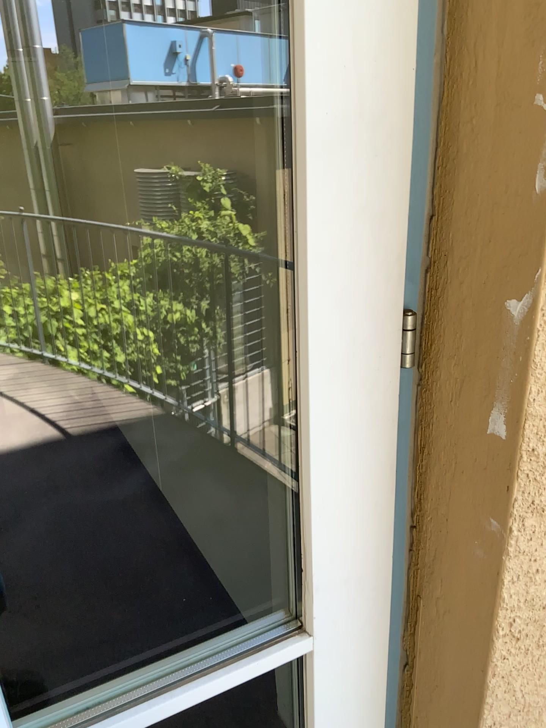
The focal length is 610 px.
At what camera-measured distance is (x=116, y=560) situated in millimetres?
2320

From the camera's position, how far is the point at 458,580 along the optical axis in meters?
0.76

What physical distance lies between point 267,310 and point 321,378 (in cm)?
52

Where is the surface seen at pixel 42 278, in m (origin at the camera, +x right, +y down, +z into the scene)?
(-1.26, -0.43, 3.35)

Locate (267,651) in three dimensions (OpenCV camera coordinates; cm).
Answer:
(-1, 38, 79)

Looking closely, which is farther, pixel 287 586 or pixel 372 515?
pixel 287 586

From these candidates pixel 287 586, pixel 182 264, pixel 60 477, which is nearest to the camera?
pixel 287 586

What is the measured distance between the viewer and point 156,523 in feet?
8.32

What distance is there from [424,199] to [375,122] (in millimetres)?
112

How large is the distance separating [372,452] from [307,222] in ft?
0.97

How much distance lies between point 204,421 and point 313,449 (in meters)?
1.32

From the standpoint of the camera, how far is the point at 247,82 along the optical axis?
1.25 meters

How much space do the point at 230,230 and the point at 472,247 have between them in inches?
36.8

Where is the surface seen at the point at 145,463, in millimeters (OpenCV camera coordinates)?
(-558, 474, 2680)

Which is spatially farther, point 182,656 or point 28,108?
point 28,108

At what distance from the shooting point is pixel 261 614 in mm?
1820

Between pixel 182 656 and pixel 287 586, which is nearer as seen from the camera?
pixel 182 656

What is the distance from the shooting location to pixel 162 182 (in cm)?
189

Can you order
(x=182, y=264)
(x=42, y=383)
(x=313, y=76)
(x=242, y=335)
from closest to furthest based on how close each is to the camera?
1. (x=313, y=76)
2. (x=242, y=335)
3. (x=182, y=264)
4. (x=42, y=383)

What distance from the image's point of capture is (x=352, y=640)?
83 cm

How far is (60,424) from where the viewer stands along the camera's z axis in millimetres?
3605

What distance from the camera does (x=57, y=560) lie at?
2.33 m

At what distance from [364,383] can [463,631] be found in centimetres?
36
